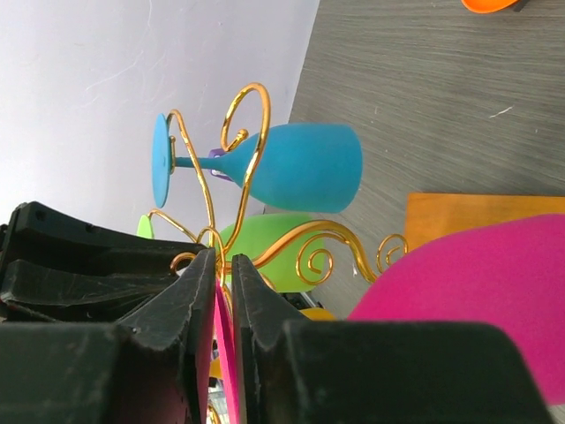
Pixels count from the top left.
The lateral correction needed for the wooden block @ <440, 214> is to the right.
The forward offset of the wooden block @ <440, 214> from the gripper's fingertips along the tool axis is 19.5 centimeters.
